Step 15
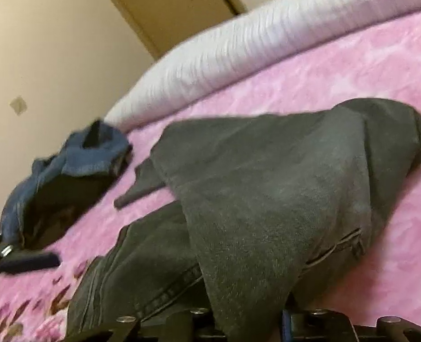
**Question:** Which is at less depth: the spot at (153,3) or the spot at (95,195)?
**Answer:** The spot at (95,195)

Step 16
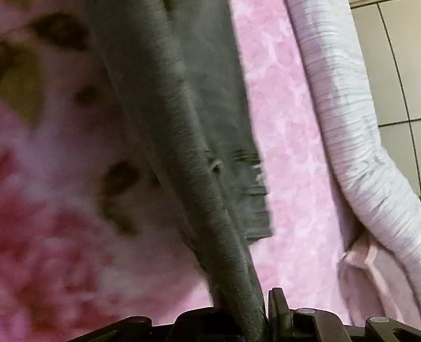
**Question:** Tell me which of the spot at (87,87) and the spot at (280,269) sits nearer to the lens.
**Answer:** The spot at (87,87)

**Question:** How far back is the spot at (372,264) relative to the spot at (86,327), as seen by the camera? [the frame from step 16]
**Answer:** 0.548 m

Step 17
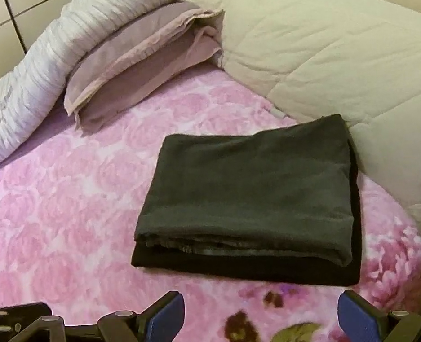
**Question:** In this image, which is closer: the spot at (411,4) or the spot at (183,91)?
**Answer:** The spot at (411,4)

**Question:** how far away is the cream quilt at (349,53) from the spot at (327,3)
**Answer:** 0.145 m

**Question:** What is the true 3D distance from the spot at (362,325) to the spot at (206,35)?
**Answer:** 0.903 m

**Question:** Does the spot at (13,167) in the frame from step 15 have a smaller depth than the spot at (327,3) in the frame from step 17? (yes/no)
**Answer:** No

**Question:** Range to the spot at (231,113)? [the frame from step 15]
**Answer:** 0.685 m

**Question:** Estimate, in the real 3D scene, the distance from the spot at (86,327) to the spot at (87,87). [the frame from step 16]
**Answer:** 0.202 m

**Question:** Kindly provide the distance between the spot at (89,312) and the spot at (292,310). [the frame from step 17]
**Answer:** 0.317 m

